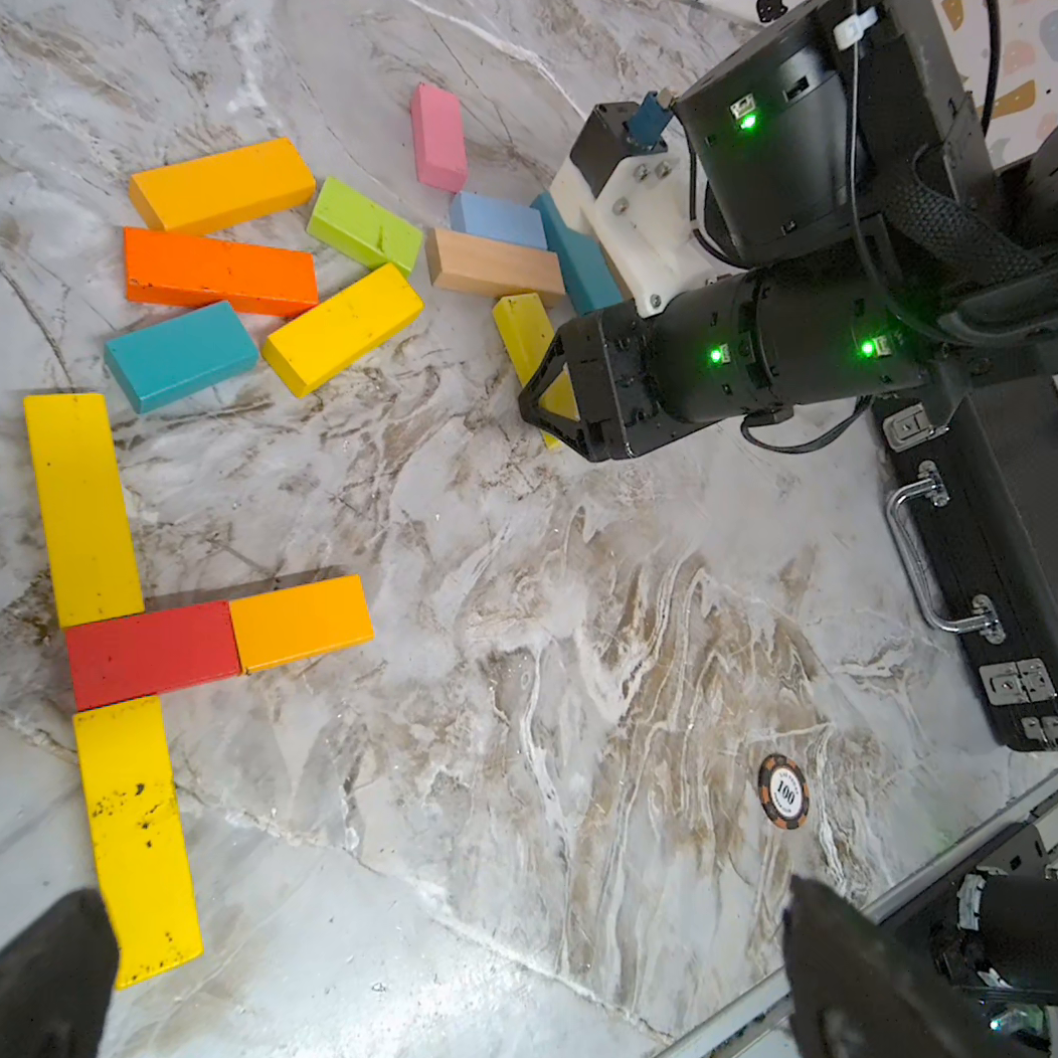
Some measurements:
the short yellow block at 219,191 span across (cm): 3.6
